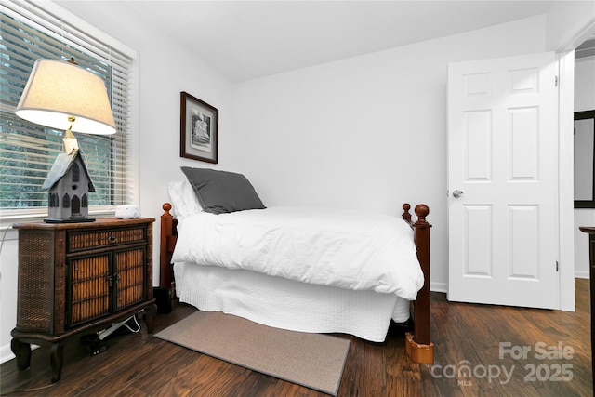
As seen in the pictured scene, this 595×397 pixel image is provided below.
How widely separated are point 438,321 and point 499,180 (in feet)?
4.21

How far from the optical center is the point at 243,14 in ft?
7.32

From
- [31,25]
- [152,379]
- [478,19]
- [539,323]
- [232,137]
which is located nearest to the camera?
[152,379]

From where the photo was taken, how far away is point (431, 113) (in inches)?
103

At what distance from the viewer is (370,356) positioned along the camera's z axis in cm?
142

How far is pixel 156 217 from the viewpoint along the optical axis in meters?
2.33

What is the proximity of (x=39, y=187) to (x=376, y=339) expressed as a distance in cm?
214

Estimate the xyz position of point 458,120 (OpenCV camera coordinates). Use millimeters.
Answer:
(1410, -683, 2322)

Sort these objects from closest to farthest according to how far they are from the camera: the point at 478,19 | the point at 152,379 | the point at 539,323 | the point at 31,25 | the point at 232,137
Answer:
the point at 152,379
the point at 31,25
the point at 539,323
the point at 478,19
the point at 232,137

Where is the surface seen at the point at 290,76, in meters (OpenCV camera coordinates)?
(-0.08, -1.47, 3.21)

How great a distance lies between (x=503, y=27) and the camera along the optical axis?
239 cm

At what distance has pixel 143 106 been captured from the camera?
86.9 inches

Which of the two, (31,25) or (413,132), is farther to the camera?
(413,132)

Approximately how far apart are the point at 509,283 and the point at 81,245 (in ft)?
9.80

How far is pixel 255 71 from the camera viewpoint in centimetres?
319

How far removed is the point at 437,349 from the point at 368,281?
59 centimetres

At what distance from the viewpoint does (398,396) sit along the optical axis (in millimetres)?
1126

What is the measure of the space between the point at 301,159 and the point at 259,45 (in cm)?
126

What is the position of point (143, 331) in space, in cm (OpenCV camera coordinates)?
(-98, 84, 169)

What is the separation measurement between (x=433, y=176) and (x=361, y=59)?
4.79 ft

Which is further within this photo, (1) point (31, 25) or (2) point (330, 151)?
(2) point (330, 151)

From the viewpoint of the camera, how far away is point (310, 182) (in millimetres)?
3109

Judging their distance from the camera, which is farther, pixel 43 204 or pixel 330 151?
pixel 330 151
